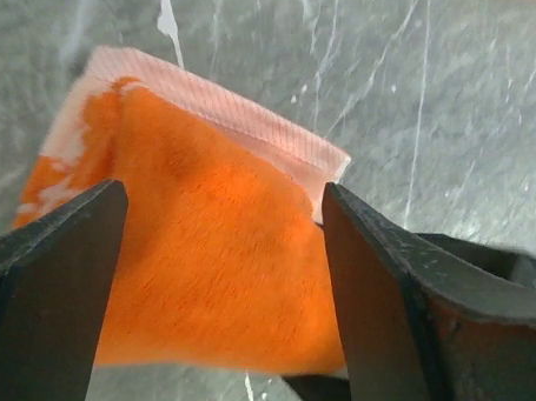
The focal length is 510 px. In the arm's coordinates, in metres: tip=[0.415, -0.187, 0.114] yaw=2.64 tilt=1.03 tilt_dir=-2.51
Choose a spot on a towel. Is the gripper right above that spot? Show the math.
Towel: at (220, 301)
Going straight down, the gripper lands at: (151, 178)
Gap right in the image ≈ 0.021 m
Gap up in the image ≈ -0.046 m
Image right, in the arm's axes = (cos(yaw), sin(yaw)) = (cos(2.64), sin(2.64)) = (-0.877, 0.481)
Image up, in the arm's axes = (-sin(yaw), cos(yaw)) = (-0.481, -0.877)
Move = gap right × image right + gap up × image up = 0.021 × (-0.877, 0.481) + (-0.046) × (-0.481, -0.877) = (0.004, 0.050) m
New position = tip + move = (0.415, -0.187) + (0.004, 0.050) = (0.419, -0.137) m
Distance to move = √(0.004² + 0.050²) = 0.050 m
Lined up (within 0.02 m)? 0.050 ≥ 0.02, so no
